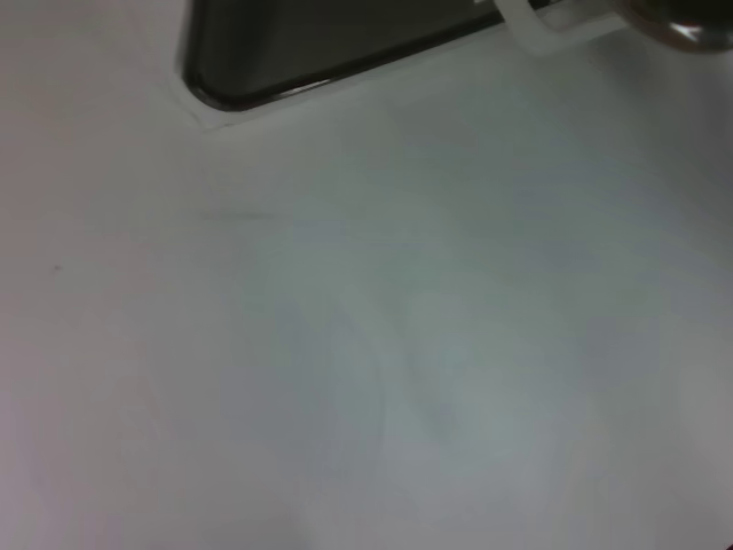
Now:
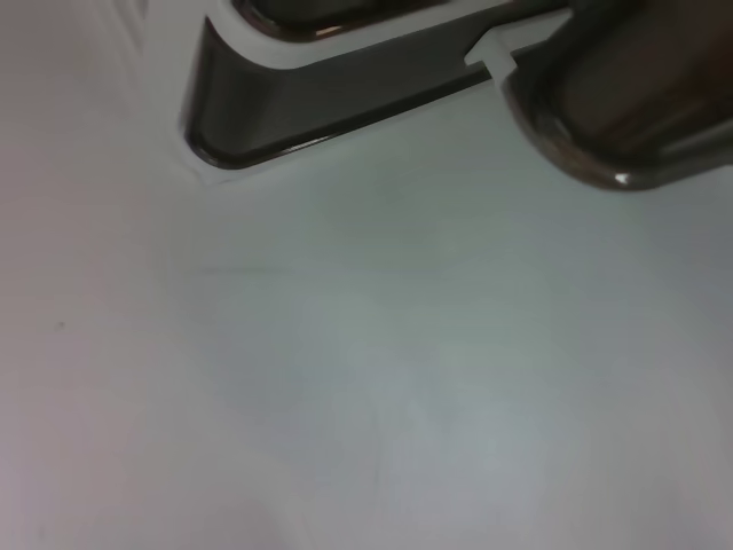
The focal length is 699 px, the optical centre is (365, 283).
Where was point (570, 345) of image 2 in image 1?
[574, 298]
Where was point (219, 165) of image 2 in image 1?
[218, 107]
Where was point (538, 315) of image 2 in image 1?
[542, 268]
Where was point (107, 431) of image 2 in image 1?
[106, 376]
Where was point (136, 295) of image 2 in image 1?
[135, 240]
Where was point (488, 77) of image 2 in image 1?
[497, 20]
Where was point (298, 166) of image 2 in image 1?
[299, 112]
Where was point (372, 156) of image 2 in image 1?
[375, 103]
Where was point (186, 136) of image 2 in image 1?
[183, 77]
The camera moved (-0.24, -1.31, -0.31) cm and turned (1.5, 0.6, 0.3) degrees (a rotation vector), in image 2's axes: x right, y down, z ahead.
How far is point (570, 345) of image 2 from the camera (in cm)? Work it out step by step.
In image 1: (574, 298)
Lens distortion: small
Corrected for the turn = (574, 298) rotated by (-1.5, -0.6, -0.3) degrees = (566, 315)
Shift in y = 315 - 345 = -30 px
Pixels from centre = 315 - 283 = 32 px
Depth = (focal length * move down - pixels from centre * move ahead) / shift = (699 * (-1.31) - 32 * (-0.31)) / (-30) = (-915.69 - (-9.92)) / (-30) = -905.77 / (-30) = 30.2 cm
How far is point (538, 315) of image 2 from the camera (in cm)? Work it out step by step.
In image 1: (542, 268)
Lens distortion: small
Corrected for the turn = (542, 268) rotated by (-1.5, -0.6, -0.3) degrees = (534, 285)
Shift in y = 285 - 315 = -30 px
Pixels from centre = 285 - 283 = 2 px
Depth = (focal length * move down - pixels from centre * move ahead) / shift = (699 * (-1.31) - 2 * (-0.31)) / (-30) = (-915.69 - (-0.62)) / (-30) = -915.07 / (-30) = 30.5 cm
